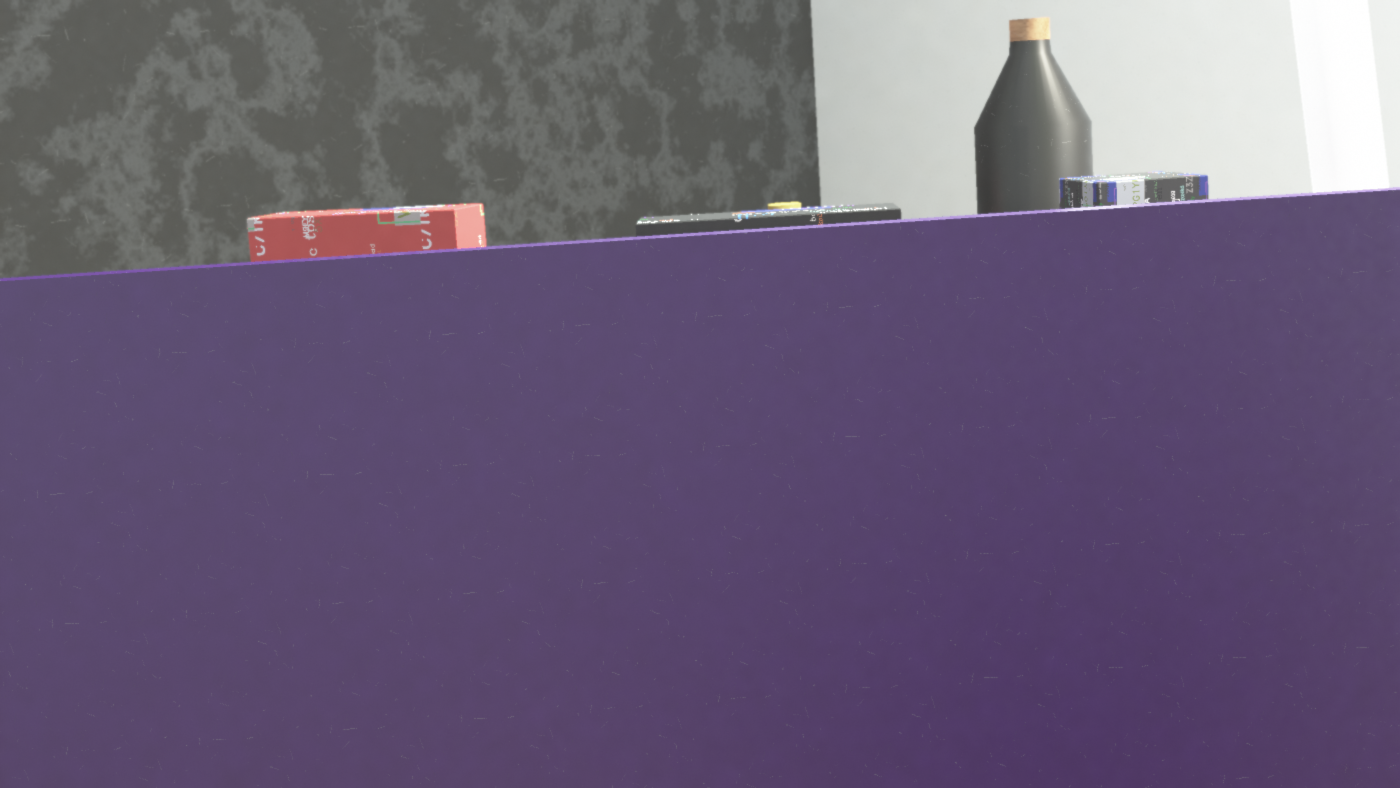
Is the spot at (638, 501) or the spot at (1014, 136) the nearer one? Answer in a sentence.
It looks like the spot at (638, 501) is nearer.

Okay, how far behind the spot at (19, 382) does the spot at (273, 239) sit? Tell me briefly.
Estimated 1.3 feet.

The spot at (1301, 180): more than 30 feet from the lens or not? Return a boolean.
False

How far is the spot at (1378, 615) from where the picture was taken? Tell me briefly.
3.6 feet from the camera.

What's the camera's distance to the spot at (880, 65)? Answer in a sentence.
The spot at (880, 65) sits about 17.4 feet away.

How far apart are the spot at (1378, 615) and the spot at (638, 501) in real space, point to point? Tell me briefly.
Around 1.4 feet, point to point.

